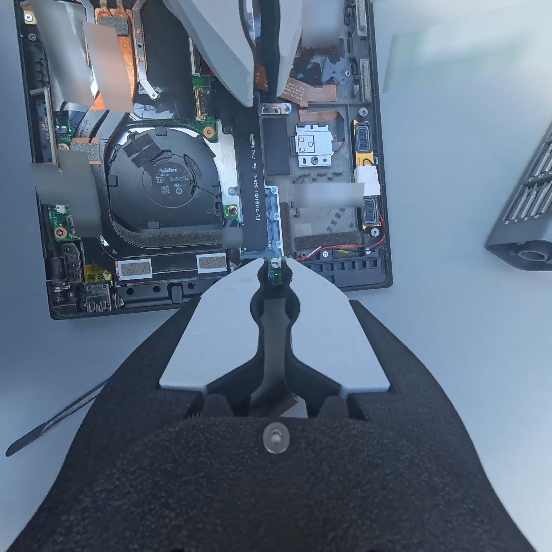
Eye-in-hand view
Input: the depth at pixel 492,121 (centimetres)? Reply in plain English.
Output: Measured from the camera, pixel 492,121 is 17.6 centimetres away.
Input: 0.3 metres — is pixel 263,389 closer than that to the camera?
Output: Yep
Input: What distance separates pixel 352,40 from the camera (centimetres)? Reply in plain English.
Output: The depth of pixel 352,40 is 15.3 centimetres.
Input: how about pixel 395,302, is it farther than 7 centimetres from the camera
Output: Yep
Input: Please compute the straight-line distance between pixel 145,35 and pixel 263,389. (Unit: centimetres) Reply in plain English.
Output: The Euclidean distance from pixel 145,35 to pixel 263,389 measures 23.2 centimetres.
